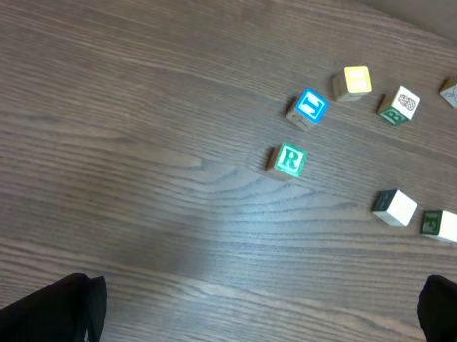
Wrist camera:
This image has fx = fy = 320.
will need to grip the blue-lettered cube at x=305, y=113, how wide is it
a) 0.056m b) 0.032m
b) 0.032m
